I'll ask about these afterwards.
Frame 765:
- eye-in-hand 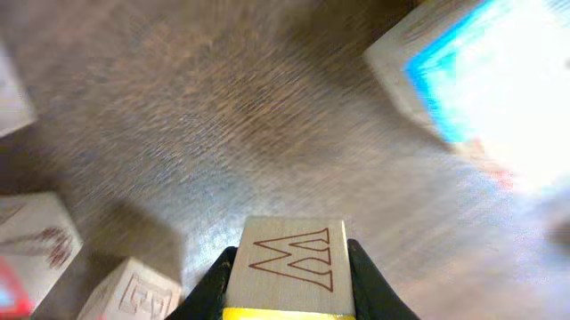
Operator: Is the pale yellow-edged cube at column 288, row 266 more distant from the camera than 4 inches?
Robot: no
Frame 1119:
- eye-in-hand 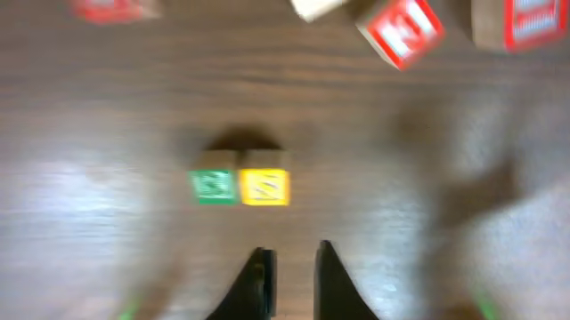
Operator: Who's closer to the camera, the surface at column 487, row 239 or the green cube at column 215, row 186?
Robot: the green cube at column 215, row 186
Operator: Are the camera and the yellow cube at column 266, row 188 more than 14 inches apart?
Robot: no
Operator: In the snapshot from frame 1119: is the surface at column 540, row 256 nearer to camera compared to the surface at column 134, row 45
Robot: no
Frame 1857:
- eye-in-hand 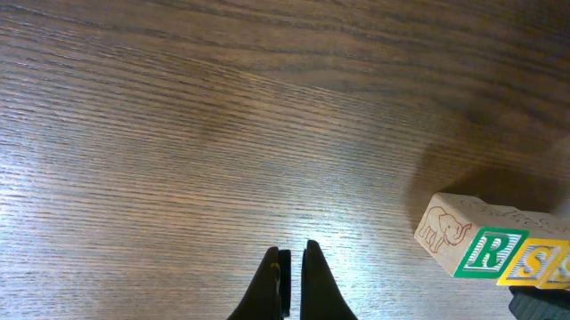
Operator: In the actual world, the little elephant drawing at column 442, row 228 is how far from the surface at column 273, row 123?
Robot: 3.9 inches
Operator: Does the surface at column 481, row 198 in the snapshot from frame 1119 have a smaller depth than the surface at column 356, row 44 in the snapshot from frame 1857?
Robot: no
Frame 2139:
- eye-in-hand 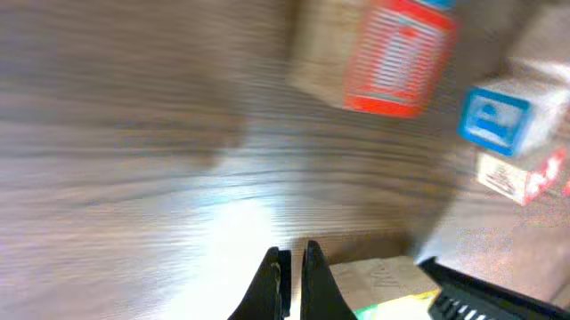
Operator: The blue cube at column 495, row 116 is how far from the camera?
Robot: 5.6 inches
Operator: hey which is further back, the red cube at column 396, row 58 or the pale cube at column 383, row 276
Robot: the pale cube
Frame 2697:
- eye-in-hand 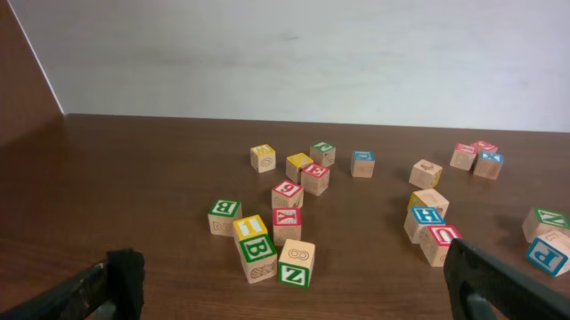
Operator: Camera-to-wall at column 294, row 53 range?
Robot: 21.8 inches
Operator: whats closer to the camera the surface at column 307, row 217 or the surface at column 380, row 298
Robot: the surface at column 380, row 298
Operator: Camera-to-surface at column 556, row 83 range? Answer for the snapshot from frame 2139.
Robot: 5.6 inches
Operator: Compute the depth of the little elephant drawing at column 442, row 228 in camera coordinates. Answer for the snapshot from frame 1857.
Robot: 5.6 inches
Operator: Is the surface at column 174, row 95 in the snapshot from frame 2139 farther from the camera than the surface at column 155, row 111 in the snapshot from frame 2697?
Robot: no
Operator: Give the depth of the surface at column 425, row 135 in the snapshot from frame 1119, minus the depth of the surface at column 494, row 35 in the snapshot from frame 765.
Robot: 5.8 inches
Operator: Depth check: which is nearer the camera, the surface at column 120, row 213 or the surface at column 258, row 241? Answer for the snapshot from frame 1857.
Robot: the surface at column 120, row 213
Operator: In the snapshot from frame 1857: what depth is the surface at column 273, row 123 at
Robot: 4.7 inches
